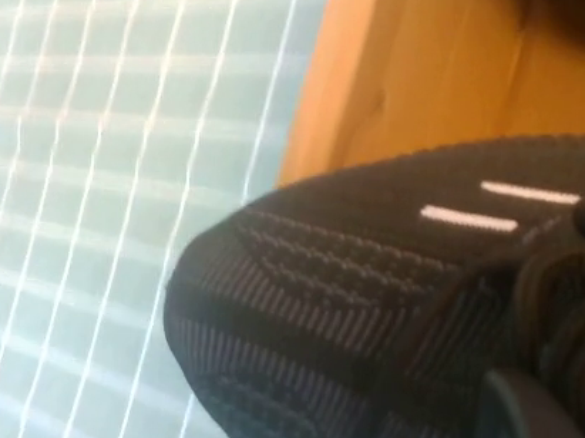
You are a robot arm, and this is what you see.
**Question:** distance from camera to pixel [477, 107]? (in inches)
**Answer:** 15.3 in.

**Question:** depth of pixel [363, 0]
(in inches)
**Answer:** 12.4 in.

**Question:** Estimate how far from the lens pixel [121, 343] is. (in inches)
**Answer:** 22.0 in.

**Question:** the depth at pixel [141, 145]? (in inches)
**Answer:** 23.5 in.

